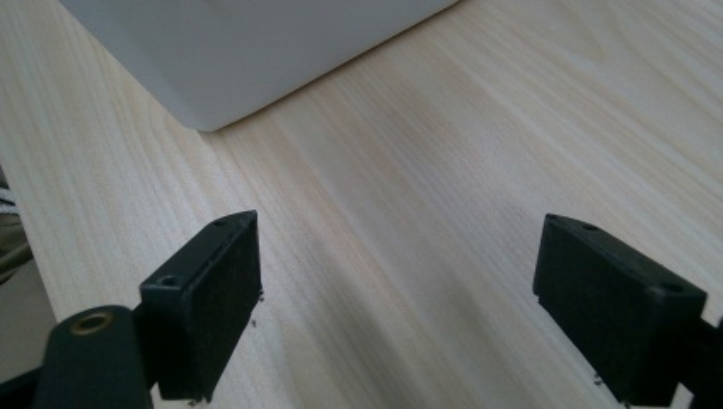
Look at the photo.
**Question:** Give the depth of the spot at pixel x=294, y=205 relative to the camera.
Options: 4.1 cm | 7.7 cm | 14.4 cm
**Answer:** 14.4 cm

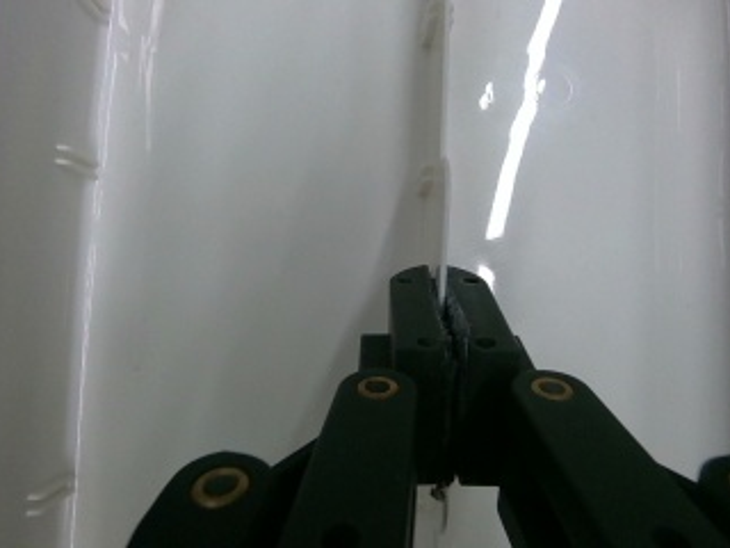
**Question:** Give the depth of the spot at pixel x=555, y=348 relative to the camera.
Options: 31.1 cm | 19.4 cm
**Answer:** 19.4 cm

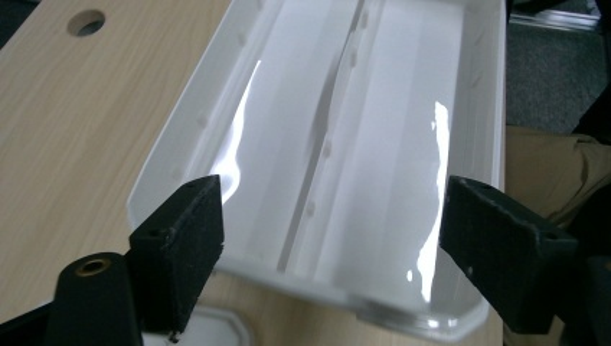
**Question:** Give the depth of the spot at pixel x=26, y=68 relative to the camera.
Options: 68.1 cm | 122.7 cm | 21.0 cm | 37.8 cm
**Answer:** 37.8 cm

